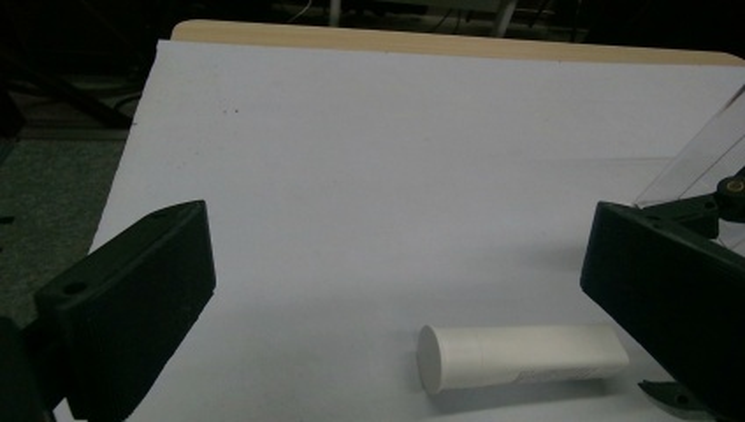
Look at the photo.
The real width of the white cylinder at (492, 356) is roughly 21 millimeters.
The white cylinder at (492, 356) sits 155 millimeters from the camera.
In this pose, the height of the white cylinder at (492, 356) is 27 millimeters.
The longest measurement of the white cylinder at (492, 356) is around 93 millimeters.
